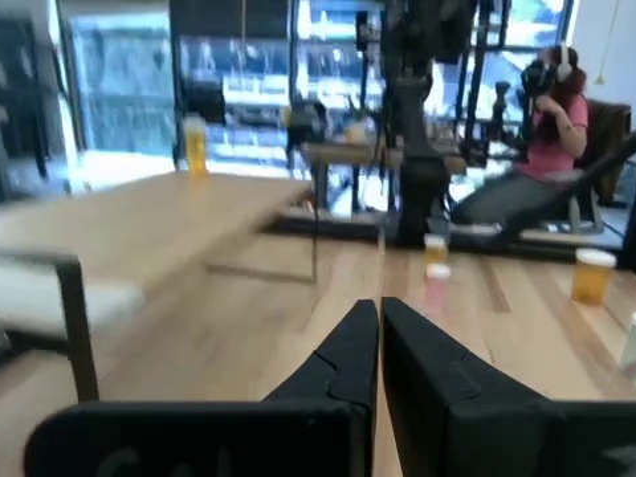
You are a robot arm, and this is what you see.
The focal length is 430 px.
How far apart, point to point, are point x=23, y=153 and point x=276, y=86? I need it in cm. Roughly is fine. 231 centimeters.
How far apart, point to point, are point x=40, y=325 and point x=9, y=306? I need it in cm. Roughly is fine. 3 centimeters.
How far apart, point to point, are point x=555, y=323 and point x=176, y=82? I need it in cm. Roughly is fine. 429 centimeters.
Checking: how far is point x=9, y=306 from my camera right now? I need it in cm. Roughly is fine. 20 centimeters.
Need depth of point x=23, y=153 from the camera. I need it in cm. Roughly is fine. 386 centimeters.
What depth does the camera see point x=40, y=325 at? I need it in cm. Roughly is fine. 19 centimeters.
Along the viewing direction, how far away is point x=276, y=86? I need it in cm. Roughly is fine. 408 centimeters.
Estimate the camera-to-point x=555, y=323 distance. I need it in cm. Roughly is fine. 51 centimeters.
